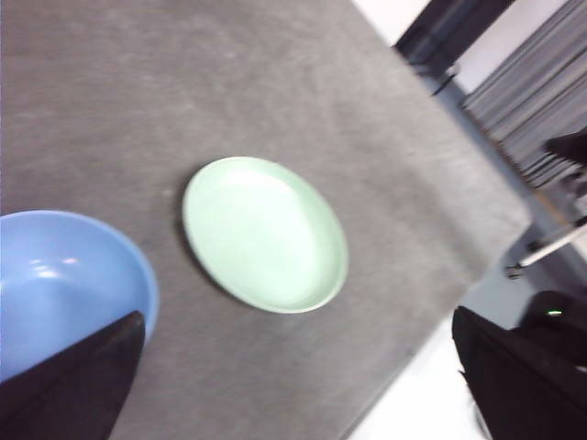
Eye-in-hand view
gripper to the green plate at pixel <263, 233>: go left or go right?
left
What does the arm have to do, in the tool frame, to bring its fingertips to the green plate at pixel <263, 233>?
left: 1.7 inches, down: 4.4 inches, forward: 13.5 inches
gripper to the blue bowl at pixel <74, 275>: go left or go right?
left
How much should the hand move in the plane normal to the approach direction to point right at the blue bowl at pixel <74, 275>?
left: 7.5 inches, down: 3.7 inches
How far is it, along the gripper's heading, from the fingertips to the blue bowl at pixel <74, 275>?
~8.1 inches
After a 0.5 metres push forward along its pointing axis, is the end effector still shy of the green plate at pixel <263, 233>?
no
